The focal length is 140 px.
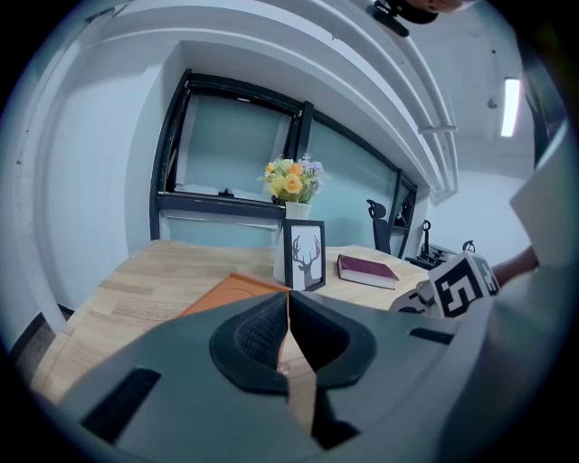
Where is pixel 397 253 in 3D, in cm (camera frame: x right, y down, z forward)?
(229.5, 53.2, 240.0)

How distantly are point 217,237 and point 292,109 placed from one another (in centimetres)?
108.6

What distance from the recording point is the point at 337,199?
1.32 m

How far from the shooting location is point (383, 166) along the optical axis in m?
1.56

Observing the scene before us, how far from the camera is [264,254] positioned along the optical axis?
57.3cm

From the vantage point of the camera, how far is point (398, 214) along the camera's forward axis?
2217mm

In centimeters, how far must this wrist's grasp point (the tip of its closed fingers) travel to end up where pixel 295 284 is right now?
23.8

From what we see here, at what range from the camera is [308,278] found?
1.187ft

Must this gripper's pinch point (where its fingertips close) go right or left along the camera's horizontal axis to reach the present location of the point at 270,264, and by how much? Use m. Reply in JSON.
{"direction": "left", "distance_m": 0.077}

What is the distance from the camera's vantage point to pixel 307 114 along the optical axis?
0.84m

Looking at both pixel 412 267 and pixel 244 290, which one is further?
pixel 412 267

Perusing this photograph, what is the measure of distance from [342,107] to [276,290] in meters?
1.29

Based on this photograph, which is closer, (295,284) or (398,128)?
(295,284)

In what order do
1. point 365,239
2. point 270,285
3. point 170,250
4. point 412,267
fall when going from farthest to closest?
1. point 365,239
2. point 412,267
3. point 170,250
4. point 270,285

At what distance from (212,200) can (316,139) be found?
98.4 cm

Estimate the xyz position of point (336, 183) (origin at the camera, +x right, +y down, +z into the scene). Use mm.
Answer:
(477, -449, 1265)

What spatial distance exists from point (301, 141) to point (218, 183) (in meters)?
0.68

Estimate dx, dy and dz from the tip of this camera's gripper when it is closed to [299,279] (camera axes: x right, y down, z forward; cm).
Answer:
(2.2, 8.1, 23.2)

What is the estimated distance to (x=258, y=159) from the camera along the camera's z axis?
96.7 cm

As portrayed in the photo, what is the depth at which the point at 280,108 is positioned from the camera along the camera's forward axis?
79.7cm

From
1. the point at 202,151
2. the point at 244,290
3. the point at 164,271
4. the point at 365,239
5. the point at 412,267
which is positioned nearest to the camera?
the point at 244,290

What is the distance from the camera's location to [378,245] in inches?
38.05

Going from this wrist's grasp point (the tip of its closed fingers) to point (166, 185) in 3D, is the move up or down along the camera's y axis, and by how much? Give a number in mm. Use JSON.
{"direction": "up", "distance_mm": 330}

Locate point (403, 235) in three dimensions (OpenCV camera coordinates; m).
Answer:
(2.378, 0.147, 2.319)

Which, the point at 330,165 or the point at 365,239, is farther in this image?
the point at 365,239

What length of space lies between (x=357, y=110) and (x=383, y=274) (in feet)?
3.84

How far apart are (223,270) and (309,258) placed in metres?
0.27
